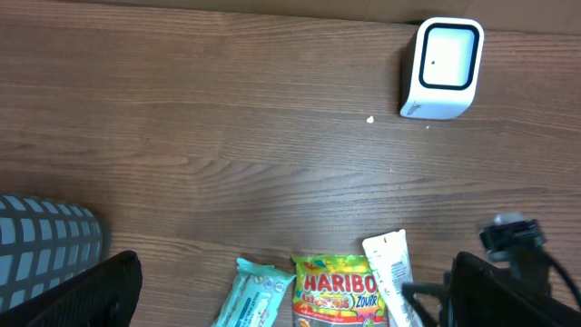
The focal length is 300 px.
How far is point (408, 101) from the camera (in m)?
0.416
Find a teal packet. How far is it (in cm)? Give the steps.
Location: (249, 310)
Edge pixels: (231, 292), (277, 310)
Apparent span = sqrt((277 - 231)^2 + (310 - 292)^2) = 49 px
True span ≈ 6.7 cm
Depth = focal length * true span / apparent span = 300 * 6.7 / 49 = 41.0 cm
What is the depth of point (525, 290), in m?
0.069
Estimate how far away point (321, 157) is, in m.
0.456
